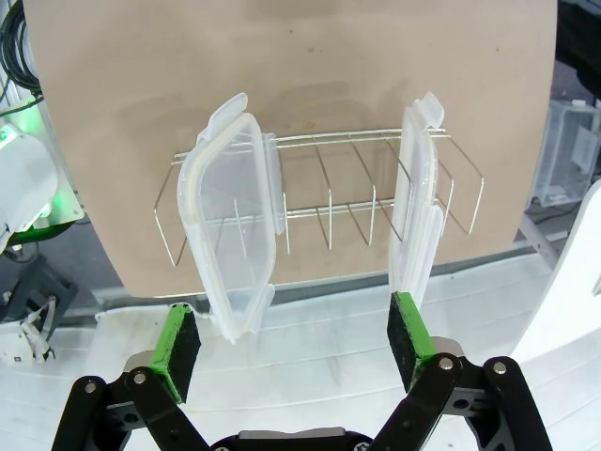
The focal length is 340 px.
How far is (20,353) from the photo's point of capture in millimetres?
1194

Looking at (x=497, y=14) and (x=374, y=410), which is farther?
(x=374, y=410)

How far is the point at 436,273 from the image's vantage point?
1.789 metres

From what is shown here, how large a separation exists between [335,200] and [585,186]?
76.21 inches

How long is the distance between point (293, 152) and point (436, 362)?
30.1cm

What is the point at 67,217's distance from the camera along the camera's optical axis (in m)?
0.523

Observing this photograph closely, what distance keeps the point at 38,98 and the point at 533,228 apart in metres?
1.118

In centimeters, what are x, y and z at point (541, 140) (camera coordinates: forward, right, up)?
(37.0, 31.9, 12.2)

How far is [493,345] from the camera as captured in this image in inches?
55.25

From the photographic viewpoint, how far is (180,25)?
27.0 centimetres

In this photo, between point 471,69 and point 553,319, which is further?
point 553,319

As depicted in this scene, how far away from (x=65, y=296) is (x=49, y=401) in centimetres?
61.9

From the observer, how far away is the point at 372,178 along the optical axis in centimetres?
38.7

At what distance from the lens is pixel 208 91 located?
0.313 m

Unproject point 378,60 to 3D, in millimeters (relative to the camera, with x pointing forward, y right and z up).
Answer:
(308, 75, 172)

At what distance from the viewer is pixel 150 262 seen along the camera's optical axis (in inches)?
17.03

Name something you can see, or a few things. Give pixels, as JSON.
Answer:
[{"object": "wire rack", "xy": [328, 188]}, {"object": "thin lid", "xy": [236, 216]}]

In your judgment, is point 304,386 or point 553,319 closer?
point 553,319
